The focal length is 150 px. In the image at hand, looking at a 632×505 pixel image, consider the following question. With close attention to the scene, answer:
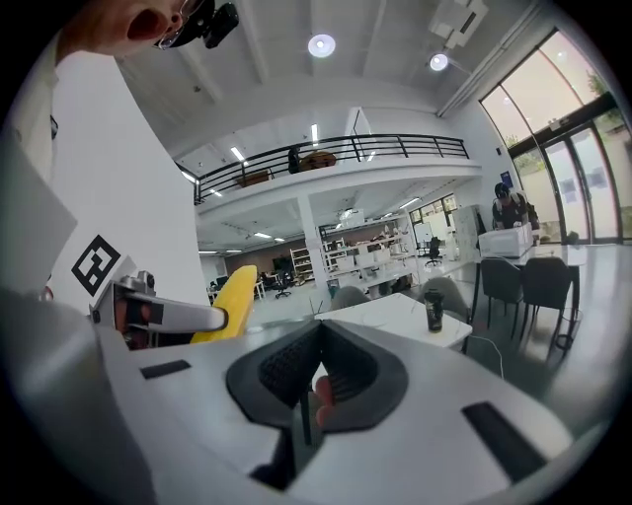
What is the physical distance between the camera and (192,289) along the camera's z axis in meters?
0.939

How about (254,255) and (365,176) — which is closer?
(365,176)

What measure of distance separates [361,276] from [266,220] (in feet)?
10.846

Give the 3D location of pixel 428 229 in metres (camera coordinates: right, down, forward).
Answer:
(4.515, -0.829, 5.419)

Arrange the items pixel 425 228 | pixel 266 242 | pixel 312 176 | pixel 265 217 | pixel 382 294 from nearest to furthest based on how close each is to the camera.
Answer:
pixel 312 176, pixel 382 294, pixel 265 217, pixel 425 228, pixel 266 242

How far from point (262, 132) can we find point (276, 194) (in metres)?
3.725

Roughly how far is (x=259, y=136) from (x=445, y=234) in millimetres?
7827

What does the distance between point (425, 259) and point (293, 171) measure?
588.9 cm

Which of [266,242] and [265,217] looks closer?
[265,217]

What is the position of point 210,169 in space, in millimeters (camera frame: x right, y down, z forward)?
(-4726, -3480, 5182)

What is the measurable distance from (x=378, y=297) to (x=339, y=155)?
344.9cm

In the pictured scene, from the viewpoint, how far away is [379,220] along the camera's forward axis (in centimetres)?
286.5

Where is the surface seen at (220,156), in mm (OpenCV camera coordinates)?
(-3947, -3708, 4747)

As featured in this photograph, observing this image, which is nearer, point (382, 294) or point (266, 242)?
point (382, 294)

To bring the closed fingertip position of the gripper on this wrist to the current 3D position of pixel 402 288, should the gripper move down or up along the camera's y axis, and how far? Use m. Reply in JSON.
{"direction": "down", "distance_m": 0.790}

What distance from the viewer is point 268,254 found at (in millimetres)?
7118

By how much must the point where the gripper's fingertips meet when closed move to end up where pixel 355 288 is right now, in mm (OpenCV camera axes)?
(364, 336, 1317)

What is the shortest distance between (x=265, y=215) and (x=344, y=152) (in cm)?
265.6

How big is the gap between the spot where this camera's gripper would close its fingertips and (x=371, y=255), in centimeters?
299.1

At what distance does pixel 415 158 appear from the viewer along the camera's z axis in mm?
2688

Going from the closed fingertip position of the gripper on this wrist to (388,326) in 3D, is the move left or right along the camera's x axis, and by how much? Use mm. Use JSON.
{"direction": "right", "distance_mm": 373}

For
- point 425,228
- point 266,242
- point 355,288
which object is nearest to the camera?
point 355,288

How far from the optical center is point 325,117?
423.5cm

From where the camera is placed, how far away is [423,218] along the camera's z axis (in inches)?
231.16

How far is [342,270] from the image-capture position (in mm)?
2850

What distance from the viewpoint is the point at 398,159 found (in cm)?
268.8

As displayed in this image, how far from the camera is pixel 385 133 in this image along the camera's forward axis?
3118mm
